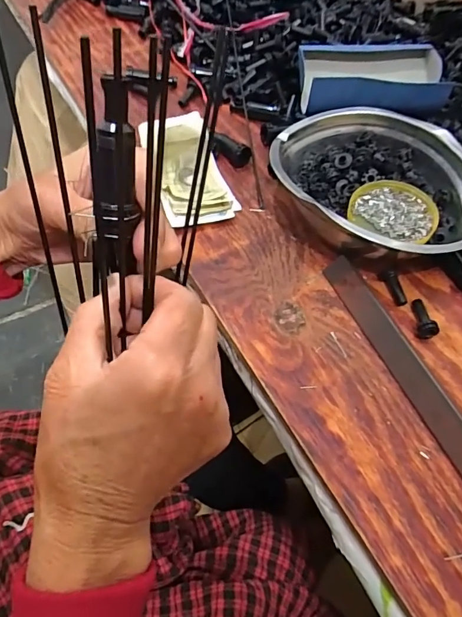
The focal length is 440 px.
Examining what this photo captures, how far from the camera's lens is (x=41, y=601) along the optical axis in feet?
0.567

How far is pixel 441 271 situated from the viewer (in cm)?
45.7

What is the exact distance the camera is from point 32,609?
0.173m

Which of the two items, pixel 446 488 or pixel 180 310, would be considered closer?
pixel 180 310

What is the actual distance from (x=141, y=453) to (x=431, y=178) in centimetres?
44.8

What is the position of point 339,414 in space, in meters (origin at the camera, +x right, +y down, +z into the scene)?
(0.089, 0.087, 0.363)

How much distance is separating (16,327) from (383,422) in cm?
117.3

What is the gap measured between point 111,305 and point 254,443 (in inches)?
37.93

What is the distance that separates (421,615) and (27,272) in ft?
4.293

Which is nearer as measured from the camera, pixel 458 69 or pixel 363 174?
pixel 363 174

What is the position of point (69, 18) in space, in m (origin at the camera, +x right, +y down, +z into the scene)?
(-0.251, -0.452, 0.691)

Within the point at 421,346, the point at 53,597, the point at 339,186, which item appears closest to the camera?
the point at 53,597

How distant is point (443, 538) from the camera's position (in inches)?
12.51

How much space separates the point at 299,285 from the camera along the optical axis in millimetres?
433

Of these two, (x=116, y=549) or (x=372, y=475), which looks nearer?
(x=116, y=549)

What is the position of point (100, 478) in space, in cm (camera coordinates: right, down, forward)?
(-5.4, 7.0, 18.4)

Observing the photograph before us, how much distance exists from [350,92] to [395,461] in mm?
389

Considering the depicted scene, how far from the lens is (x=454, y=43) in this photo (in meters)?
0.603

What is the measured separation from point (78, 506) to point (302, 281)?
0.305 meters

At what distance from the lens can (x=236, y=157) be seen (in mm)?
514

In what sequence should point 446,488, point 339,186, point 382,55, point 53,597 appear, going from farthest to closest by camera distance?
1. point 382,55
2. point 339,186
3. point 446,488
4. point 53,597

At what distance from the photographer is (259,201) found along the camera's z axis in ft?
1.612

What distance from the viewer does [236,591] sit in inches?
16.71
